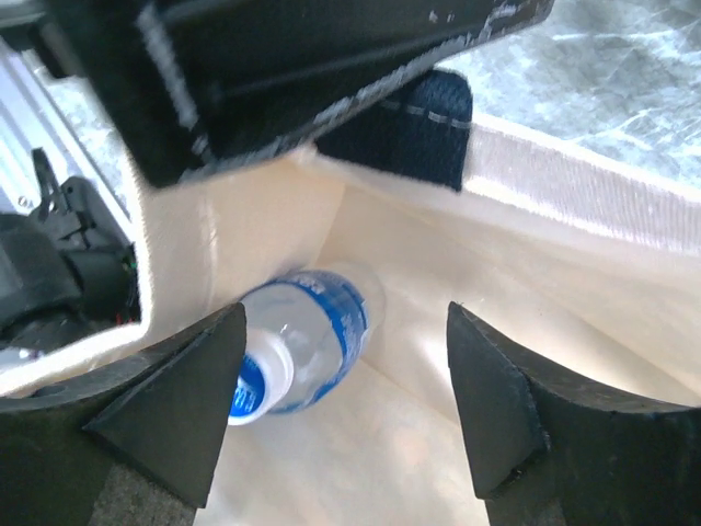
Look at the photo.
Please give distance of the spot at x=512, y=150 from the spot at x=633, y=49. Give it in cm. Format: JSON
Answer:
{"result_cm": 30.7}
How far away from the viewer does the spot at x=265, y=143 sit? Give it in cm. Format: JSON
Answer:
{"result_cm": 6.8}
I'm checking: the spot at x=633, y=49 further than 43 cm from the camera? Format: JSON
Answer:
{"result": false}
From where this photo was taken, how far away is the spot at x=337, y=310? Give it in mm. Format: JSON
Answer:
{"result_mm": 198}
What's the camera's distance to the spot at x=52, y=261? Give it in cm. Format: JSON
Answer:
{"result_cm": 28.4}
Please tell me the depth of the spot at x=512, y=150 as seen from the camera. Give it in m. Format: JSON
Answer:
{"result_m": 0.090}
